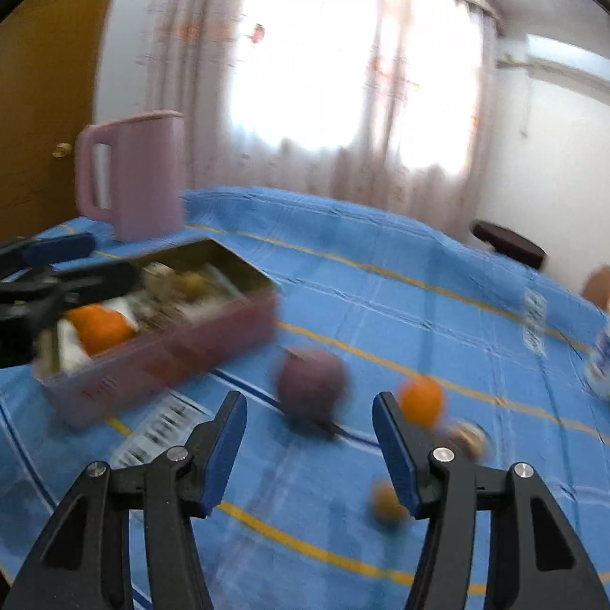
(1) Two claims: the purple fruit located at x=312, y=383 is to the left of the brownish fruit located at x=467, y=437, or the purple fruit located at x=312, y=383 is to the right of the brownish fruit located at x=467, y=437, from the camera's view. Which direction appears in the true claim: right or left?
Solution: left
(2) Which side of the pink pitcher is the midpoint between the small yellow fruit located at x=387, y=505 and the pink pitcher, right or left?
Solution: right
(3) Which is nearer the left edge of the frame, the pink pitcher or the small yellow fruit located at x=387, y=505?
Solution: the pink pitcher
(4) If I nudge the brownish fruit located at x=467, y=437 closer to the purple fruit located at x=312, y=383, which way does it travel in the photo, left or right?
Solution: left
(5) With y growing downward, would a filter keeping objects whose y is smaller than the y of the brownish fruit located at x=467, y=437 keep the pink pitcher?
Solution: yes
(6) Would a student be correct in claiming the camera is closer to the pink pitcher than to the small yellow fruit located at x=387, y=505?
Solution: no
